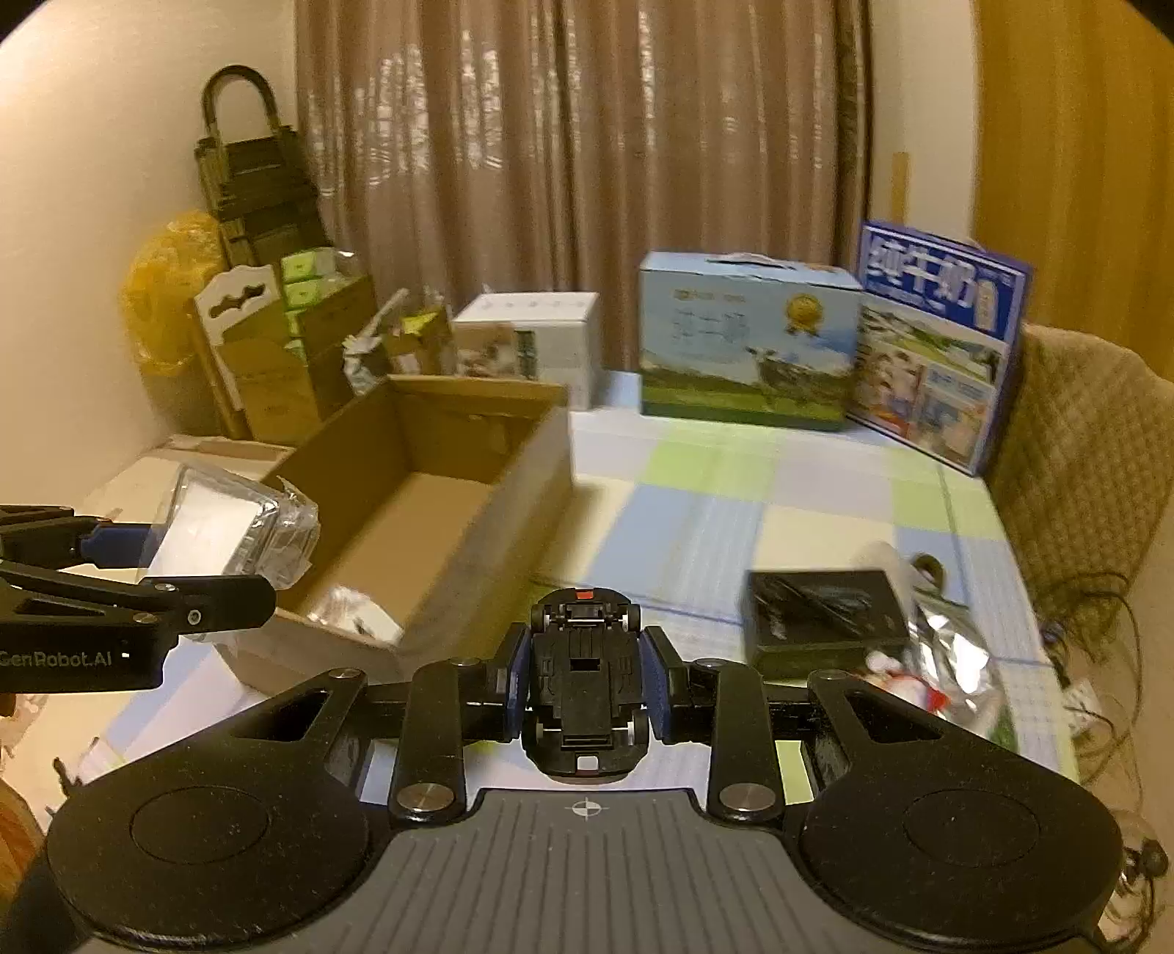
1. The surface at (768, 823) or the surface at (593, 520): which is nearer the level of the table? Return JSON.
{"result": "surface at (593, 520)"}
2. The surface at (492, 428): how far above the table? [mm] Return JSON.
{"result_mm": 76}
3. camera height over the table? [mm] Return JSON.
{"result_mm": 345}
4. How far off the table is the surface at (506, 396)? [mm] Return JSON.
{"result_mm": 116}
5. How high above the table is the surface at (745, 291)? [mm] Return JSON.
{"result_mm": 186}
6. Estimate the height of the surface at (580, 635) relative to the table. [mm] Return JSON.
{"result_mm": 240}
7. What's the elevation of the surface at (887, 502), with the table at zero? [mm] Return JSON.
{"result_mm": 0}
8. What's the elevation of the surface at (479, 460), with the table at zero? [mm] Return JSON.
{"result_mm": 33}
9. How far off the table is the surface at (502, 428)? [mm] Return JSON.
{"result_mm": 76}
